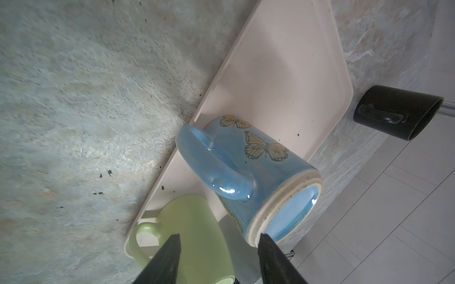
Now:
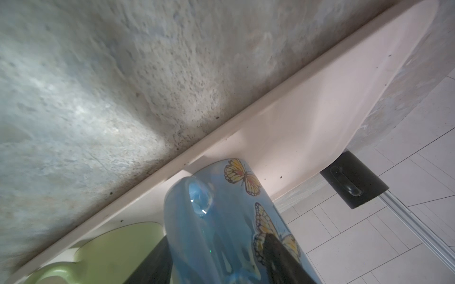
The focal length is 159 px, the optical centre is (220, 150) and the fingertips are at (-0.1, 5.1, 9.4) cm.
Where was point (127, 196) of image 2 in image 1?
[167, 163]
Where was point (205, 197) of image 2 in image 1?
[207, 140]
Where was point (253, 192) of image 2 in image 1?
[244, 127]
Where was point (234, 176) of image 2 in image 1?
[227, 123]
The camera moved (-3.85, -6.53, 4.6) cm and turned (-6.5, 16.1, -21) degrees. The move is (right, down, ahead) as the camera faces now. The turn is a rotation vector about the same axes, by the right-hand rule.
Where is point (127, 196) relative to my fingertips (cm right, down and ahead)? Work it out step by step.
Same point in image 1: (167, 163)
Lens distortion: small
Without the rotation = (167, 163) rotated by (6.5, -16.1, 21) degrees = (113, 114)
Disparity in y = 114 − 196 = -82 px
Pixels from centre = 114 − 150 = -36 px
Depth = (focal length × move down − pixels from centre × move ahead) ÷ disparity = (159 × (-6.53) − (-36) × 4.6) ÷ (-82) = (-1038.27 − (-165.6)) ÷ (-82) = -872.67 ÷ (-82) = 10.6 cm
Right of the camera ≈ -6.1 cm
Down from the camera ≈ 2.8 cm
From the fingertips = (right, down, depth) − fingertips = (-6.1, 2.8, 10.6) − (-0.1, 5.1, 9.4) = (-6.0, -2.3, 1.2) cm
Would the fingertips close on that exact spot? no
